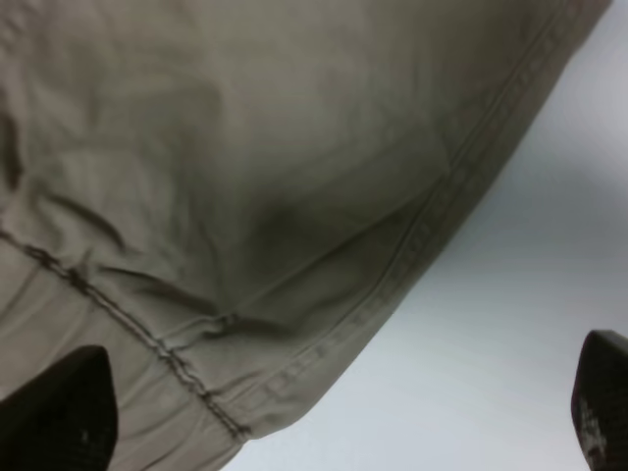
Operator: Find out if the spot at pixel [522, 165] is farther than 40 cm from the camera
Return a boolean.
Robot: False
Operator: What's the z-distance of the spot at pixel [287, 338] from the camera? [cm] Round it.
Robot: 21 cm.
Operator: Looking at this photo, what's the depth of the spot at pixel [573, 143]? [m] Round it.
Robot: 0.23 m.
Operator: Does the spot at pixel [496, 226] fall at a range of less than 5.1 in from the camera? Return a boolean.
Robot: False
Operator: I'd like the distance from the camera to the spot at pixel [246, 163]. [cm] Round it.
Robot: 21 cm.
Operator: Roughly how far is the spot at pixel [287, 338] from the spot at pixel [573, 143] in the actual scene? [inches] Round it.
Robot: 5 in.
